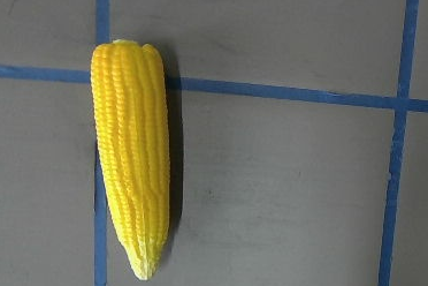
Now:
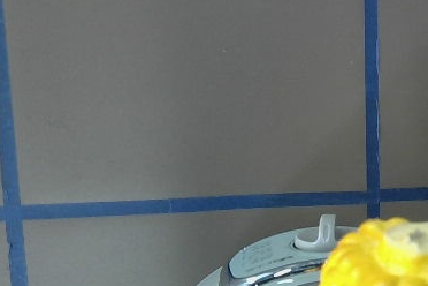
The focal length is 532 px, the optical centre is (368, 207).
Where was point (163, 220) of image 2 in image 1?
out of view
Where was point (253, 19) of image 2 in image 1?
out of view
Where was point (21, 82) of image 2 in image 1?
out of view
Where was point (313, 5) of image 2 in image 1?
out of view
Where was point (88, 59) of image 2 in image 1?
out of view
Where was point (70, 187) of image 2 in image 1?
out of view
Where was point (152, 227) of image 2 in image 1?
out of view
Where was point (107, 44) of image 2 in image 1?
out of view
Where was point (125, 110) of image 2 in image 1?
out of view
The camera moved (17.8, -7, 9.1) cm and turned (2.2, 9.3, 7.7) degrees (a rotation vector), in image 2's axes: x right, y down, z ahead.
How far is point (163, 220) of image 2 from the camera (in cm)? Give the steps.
Match in image 1: out of view, so can't triangulate
Depth by eye ≈ 36.6 cm
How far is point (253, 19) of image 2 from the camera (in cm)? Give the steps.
Match in image 1: out of view, so can't triangulate
Depth by eye ≈ 36.2 cm
